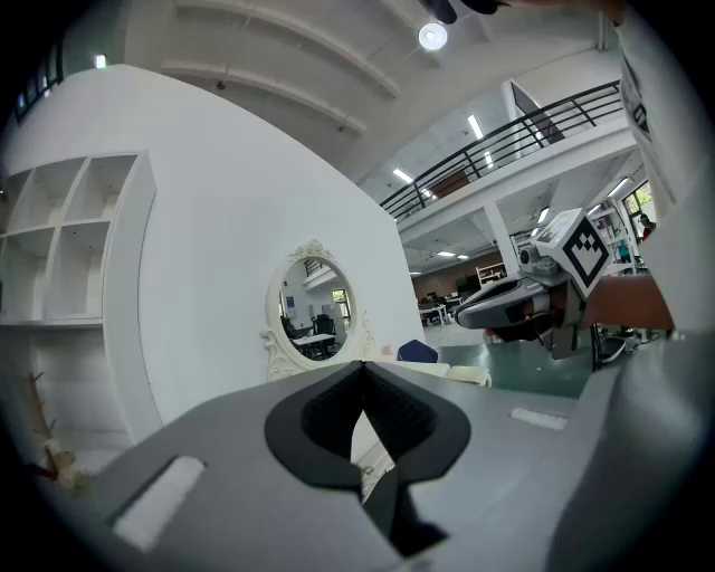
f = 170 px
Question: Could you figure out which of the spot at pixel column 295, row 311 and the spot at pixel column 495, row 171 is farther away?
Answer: The spot at pixel column 495, row 171.

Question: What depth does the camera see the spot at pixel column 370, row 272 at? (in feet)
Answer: 4.0 feet.

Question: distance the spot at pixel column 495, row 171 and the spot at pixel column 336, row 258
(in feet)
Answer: 10.2 feet.

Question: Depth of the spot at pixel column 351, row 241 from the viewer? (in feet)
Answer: 3.8 feet.

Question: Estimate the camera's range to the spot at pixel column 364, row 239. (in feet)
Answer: 4.1 feet.

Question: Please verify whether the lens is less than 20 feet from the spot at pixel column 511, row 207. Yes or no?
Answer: Yes.

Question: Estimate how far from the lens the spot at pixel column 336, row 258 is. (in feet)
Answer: 3.2 feet.

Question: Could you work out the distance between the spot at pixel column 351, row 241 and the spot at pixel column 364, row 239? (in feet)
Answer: 0.5 feet.

